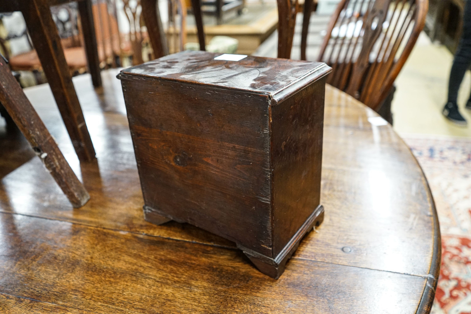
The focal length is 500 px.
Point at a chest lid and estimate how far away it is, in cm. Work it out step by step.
Position in the image: (234, 72)
Edge pixels: (122, 70), (327, 73)
Span in pixels = sqrt((327 - 122)^2 + (73 - 70)^2) = 205 px
Real span ≈ 31.9 cm
Depth = focal length * real span / span in pixels = 500 * 31.9 / 205 = 77.8 cm
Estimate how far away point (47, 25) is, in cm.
105.6
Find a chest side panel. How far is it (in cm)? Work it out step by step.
Position in the image: (203, 156)
Edge pixels: (127, 75), (271, 250)
Span in pixels = sqrt((271 - 127)^2 + (250 - 75)^2) = 227 px
Real span ≈ 36.0 cm
Depth = focal length * real span / span in pixels = 500 * 36.0 / 227 = 79.3 cm
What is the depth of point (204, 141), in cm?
77.4
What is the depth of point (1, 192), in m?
1.087
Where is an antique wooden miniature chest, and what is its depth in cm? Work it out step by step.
Position in the image: (230, 147)
Edge pixels: (155, 60), (305, 232)
Span in pixels = sqrt((305 - 155)^2 + (232 - 60)^2) = 228 px
Real span ≈ 36.0 cm
Depth = focal length * real span / span in pixels = 500 * 36.0 / 228 = 78.9 cm
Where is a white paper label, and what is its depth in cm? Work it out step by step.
Position in the image: (231, 57)
Edge pixels: (214, 58), (246, 56)
Span in pixels = sqrt((246 - 214)^2 + (58 - 56)^2) = 32 px
Real span ≈ 5.5 cm
Depth = focal length * real span / span in pixels = 500 * 5.5 / 32 = 85.9 cm
